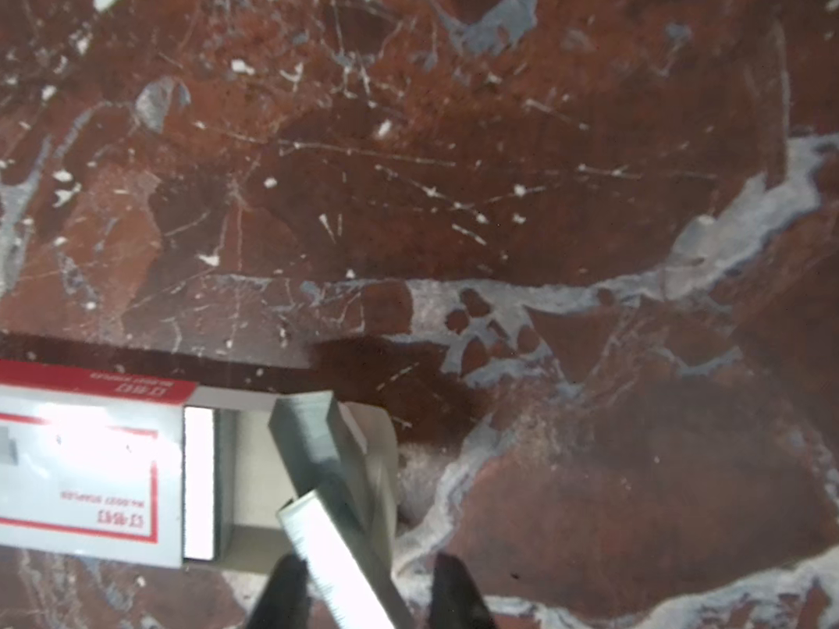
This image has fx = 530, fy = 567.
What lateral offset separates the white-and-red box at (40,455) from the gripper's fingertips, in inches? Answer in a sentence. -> The lateral shift required before the jaws line up with the white-and-red box at (40,455) is 2.8 inches to the left.
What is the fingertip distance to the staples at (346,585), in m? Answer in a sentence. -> The staples at (346,585) lies roughly 0.007 metres from the fingertips.
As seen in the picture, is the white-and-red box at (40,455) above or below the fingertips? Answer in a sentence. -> The white-and-red box at (40,455) appears above the fingertips in the picture.
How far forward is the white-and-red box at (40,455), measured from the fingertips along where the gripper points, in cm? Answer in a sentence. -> Depth-wise, along the approach, the white-and-red box at (40,455) lies in front of the fingers by 2.7 centimetres.
